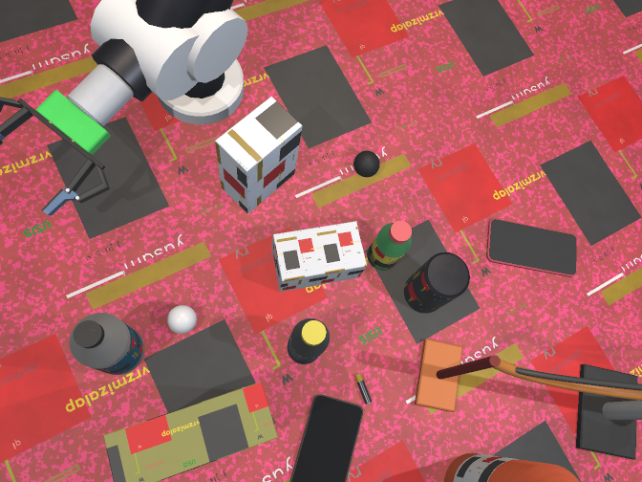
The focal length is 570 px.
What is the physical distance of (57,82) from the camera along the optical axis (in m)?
0.930

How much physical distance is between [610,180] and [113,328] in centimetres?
84.9

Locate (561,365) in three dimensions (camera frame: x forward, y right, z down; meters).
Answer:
(0.882, 0.381, 0.198)

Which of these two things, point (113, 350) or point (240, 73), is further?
point (240, 73)

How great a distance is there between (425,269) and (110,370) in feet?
1.411

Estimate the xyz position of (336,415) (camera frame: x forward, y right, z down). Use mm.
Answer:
(816, 23, 248)

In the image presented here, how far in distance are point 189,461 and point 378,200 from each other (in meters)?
0.503

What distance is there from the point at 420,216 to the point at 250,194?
0.283 meters

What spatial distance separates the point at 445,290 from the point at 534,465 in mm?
247

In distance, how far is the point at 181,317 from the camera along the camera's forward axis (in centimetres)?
80.3

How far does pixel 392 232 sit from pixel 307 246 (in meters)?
0.124

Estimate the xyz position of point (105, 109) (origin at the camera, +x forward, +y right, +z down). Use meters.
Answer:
(0.755, -0.275, -0.168)

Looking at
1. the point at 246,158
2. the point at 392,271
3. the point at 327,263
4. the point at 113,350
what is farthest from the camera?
the point at 392,271

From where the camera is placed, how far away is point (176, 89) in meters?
0.799

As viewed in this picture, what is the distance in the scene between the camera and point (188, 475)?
78.1 centimetres

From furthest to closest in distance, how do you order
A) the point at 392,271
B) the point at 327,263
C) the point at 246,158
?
the point at 392,271, the point at 327,263, the point at 246,158

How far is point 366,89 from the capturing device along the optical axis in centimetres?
99.1

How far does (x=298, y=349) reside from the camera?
74.0 centimetres

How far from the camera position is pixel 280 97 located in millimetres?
968

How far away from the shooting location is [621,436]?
843 millimetres

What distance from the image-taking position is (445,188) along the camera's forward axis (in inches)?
37.46

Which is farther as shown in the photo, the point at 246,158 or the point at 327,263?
the point at 327,263
